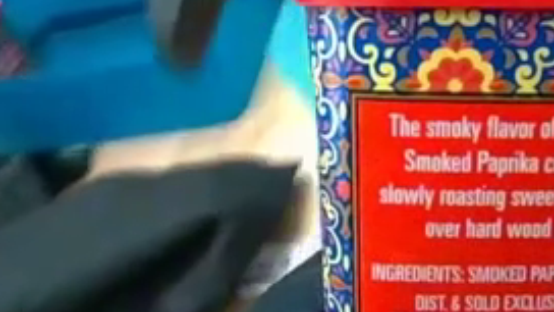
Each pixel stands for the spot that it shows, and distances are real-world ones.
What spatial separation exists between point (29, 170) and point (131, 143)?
0.071 metres

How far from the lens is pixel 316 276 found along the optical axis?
0.091 meters

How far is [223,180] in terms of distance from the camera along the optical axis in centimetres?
36.5

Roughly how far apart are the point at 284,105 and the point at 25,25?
1.017 feet

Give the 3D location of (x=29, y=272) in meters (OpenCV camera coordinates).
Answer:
(-0.121, 0.059, 0.363)

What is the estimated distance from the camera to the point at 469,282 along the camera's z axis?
66mm

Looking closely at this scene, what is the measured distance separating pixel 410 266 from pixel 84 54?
58.8 cm

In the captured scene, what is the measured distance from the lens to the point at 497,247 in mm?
64

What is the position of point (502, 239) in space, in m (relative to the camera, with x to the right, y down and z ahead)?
(0.023, 0.008, 0.064)

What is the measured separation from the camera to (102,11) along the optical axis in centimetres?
63.9

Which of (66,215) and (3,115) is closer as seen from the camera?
(66,215)

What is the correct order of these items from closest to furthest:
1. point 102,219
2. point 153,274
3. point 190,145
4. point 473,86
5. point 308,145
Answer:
point 473,86 → point 153,274 → point 102,219 → point 308,145 → point 190,145

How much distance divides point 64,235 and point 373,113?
0.345 m

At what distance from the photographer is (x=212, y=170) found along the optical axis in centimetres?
37.9

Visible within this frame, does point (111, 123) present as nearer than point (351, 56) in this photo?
No

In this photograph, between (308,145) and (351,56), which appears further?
(308,145)

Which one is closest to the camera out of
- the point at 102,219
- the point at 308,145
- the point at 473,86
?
the point at 473,86

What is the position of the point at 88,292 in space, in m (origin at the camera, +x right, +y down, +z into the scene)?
(-0.088, 0.066, 0.342)

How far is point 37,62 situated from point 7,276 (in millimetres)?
265

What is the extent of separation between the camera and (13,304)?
34.4 centimetres

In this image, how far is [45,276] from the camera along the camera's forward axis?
351 millimetres

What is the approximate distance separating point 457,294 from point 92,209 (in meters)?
0.352

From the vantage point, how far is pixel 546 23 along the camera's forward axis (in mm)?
58
